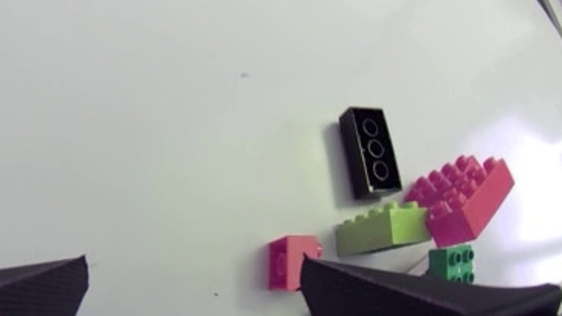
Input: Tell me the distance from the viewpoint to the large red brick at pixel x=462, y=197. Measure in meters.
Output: 0.172 meters
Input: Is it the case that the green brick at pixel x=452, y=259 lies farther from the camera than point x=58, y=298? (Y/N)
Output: Y
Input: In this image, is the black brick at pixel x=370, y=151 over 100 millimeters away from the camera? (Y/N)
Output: Y
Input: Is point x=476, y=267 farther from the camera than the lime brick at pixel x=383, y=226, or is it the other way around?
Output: point x=476, y=267
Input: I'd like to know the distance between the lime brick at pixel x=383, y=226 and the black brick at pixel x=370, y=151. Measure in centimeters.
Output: 8.0 centimeters
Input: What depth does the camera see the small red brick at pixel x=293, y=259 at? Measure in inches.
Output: 7.5 inches
